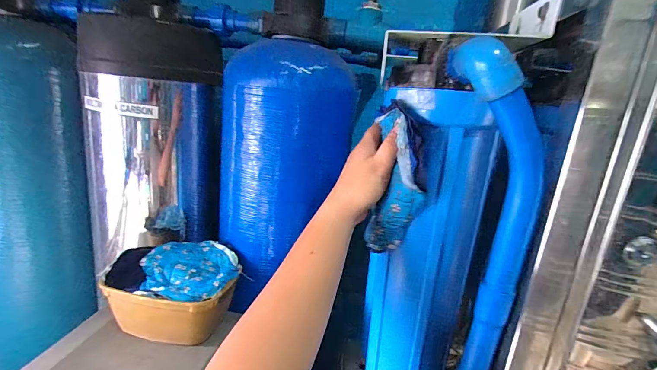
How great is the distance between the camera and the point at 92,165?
0.63 meters

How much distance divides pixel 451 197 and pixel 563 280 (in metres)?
0.12

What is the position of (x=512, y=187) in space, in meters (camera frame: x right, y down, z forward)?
(0.152, 0.002, 0.273)

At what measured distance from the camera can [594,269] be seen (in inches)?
10.58

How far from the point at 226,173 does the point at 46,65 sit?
1.462ft

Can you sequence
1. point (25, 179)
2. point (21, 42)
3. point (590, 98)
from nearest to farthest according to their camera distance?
point (590, 98), point (21, 42), point (25, 179)

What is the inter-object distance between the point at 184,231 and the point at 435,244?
54.3 cm

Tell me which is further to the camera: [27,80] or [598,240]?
[27,80]

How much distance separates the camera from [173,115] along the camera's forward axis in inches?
25.66

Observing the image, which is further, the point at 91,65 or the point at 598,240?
the point at 91,65

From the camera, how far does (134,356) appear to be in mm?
500

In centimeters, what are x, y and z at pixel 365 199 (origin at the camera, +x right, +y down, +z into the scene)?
(3.8, 1.5, 34.2)

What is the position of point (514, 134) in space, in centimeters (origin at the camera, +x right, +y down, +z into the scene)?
(14.7, -4.0, 26.1)

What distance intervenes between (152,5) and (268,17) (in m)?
0.22

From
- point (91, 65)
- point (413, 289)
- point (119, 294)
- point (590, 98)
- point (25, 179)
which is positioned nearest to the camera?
point (590, 98)

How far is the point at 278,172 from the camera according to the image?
615 millimetres

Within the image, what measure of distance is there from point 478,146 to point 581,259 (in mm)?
139

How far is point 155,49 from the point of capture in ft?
2.00

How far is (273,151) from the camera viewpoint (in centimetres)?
60.1

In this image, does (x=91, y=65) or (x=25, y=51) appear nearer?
(x=91, y=65)

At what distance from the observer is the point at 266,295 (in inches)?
12.17

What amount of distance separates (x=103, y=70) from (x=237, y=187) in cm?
30.6

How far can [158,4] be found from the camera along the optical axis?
24.44 inches
